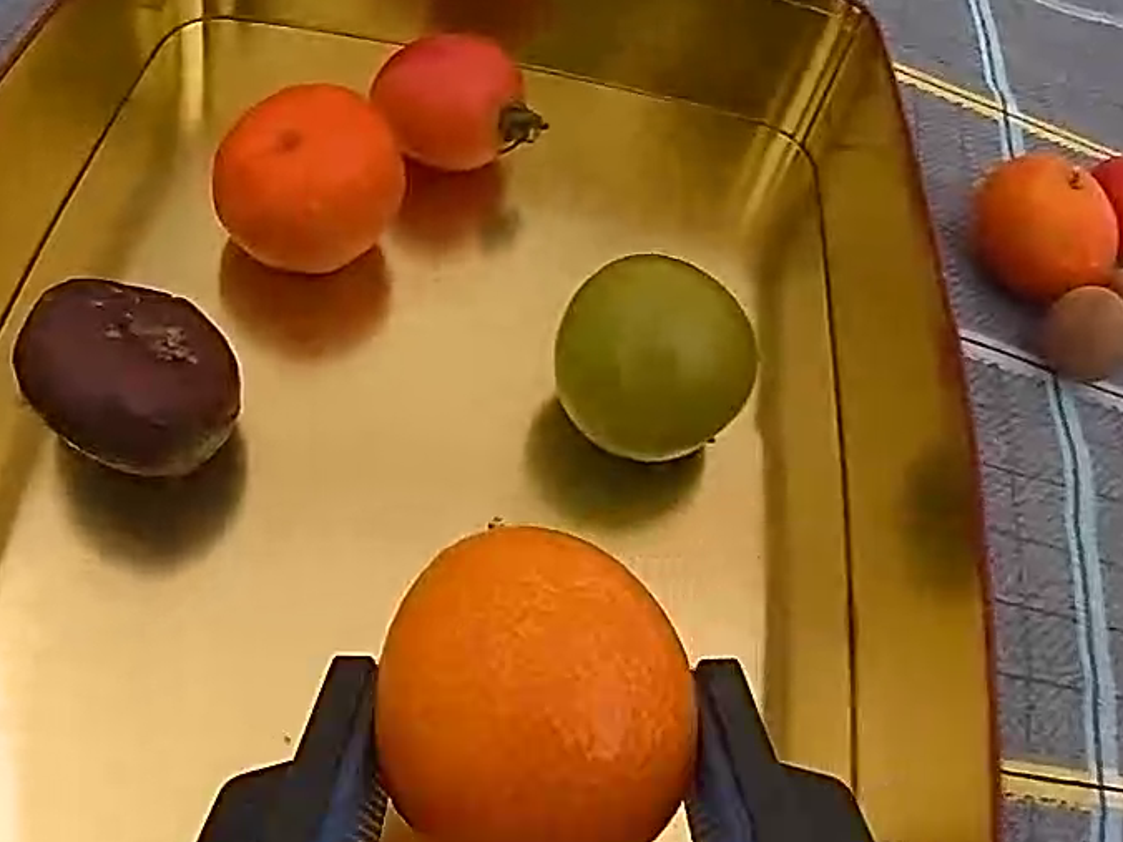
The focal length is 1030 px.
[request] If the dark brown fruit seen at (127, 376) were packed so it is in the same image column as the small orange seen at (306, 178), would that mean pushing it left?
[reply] No
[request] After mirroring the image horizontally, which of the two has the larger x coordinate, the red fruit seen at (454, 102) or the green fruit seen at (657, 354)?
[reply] The red fruit
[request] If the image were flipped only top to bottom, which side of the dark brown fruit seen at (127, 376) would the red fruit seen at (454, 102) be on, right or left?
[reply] Right
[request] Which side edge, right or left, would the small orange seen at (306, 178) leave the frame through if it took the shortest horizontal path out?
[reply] Left
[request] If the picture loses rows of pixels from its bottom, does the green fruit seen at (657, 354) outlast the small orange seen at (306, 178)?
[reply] No
